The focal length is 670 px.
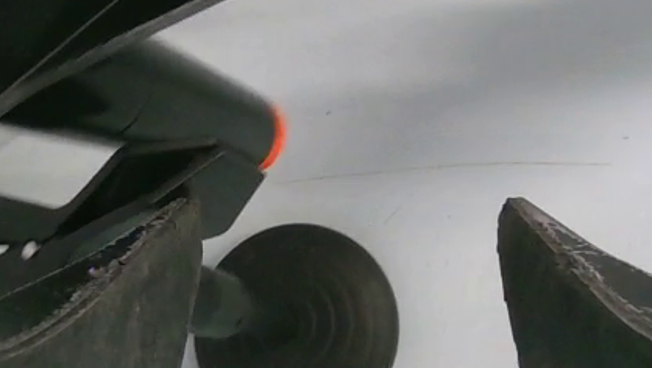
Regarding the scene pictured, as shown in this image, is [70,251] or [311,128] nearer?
[70,251]

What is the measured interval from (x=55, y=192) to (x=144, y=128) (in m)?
0.274

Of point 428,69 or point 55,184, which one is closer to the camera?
point 428,69

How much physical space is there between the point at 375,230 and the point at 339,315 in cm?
5.1

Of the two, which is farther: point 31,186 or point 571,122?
point 31,186

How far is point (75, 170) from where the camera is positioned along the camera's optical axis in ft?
1.411

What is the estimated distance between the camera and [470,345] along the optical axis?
1.133 ft

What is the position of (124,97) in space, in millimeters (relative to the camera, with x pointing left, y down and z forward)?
(51, -22, 172)

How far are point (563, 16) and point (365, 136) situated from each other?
0.445ft

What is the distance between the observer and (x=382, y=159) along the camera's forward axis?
38.3cm

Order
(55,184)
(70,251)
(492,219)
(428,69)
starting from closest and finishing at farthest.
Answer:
(70,251)
(492,219)
(428,69)
(55,184)

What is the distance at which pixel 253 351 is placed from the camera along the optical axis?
0.357 metres

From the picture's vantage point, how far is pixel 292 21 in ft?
1.384

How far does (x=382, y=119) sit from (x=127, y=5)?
266mm

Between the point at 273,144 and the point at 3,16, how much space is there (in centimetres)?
13.8

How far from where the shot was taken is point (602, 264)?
4.05 inches

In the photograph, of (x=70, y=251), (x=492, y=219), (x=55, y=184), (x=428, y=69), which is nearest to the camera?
(x=70, y=251)

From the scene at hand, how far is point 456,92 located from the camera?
1.256ft

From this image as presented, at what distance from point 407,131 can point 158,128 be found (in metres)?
0.218

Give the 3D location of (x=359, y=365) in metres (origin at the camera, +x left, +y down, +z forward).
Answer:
(-0.017, 0.091, 0.347)

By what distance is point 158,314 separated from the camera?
0.389 ft

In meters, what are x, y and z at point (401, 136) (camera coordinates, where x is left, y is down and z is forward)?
(-0.044, -0.028, 0.384)

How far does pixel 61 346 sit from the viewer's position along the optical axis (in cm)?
8.1
